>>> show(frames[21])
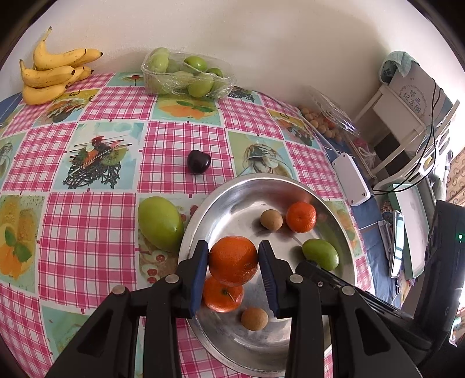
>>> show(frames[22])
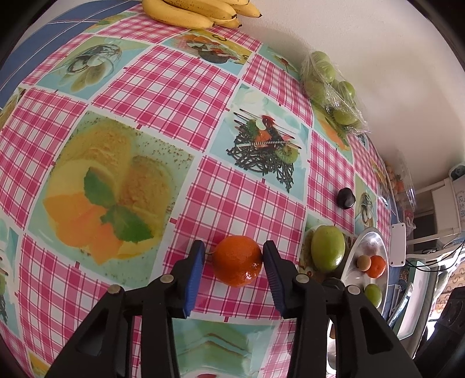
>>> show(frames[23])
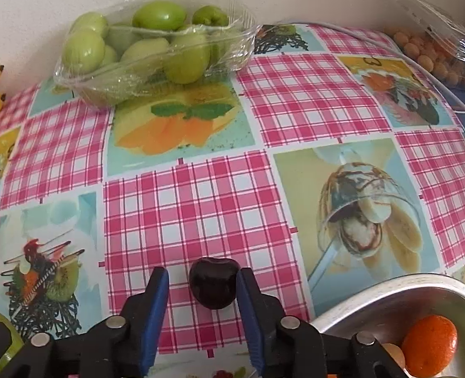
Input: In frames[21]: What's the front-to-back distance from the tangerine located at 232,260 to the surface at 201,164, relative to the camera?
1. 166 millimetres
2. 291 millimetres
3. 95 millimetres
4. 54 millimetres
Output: 3. 95 millimetres
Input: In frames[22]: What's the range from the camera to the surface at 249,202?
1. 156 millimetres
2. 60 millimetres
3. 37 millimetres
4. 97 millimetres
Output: 1. 156 millimetres
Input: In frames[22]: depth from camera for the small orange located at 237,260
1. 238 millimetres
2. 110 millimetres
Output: 2. 110 millimetres
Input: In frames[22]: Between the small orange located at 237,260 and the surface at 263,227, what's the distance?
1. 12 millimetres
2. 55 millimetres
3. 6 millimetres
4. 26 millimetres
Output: 2. 55 millimetres
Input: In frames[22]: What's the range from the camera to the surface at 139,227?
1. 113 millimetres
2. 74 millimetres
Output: 1. 113 millimetres
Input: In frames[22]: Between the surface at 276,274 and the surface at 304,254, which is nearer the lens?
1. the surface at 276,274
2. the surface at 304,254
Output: 1. the surface at 276,274
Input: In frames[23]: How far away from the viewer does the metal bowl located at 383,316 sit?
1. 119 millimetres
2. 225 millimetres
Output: 1. 119 millimetres
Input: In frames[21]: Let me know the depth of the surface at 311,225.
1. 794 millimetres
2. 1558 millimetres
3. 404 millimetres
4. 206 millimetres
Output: 4. 206 millimetres
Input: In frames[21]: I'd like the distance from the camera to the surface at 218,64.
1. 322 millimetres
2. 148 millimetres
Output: 1. 322 millimetres
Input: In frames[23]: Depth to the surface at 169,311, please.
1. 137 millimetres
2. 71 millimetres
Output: 1. 137 millimetres
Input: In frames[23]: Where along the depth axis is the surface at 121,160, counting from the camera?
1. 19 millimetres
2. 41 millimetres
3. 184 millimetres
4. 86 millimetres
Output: 3. 184 millimetres
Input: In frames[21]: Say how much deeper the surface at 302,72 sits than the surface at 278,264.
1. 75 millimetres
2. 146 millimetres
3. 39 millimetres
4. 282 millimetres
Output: 4. 282 millimetres
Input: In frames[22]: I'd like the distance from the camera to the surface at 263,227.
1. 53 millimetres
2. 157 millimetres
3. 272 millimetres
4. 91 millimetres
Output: 2. 157 millimetres
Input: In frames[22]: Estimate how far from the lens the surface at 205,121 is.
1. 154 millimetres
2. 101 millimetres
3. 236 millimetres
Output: 1. 154 millimetres
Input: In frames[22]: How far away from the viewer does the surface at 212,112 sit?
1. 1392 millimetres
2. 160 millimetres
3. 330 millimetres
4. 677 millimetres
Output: 2. 160 millimetres
